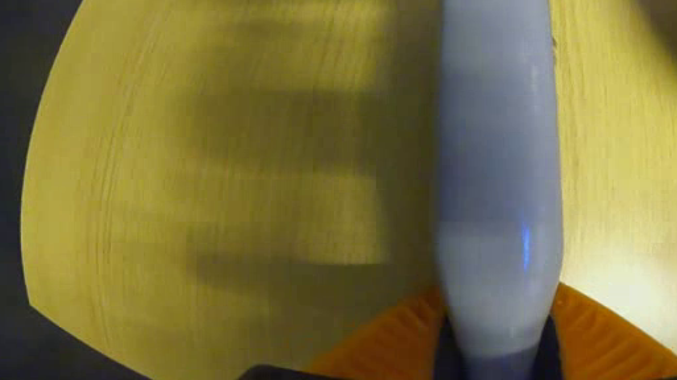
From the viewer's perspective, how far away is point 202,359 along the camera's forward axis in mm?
190

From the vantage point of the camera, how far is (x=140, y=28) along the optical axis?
21.6 centimetres

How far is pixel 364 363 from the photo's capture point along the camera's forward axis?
4.13 inches

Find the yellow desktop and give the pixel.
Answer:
(290, 4)

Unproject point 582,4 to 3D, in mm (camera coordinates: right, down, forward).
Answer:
(105, -92, 146)

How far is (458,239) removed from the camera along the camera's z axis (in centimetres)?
10.1

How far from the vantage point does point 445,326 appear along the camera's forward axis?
4.60 inches

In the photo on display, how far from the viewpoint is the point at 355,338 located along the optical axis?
0.387 feet

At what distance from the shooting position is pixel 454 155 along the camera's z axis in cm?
10.2

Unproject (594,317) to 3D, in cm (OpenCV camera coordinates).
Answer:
(6.8, 4.7, 10.3)

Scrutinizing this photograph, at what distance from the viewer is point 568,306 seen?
0.366 ft

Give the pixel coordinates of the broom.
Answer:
(495, 131)
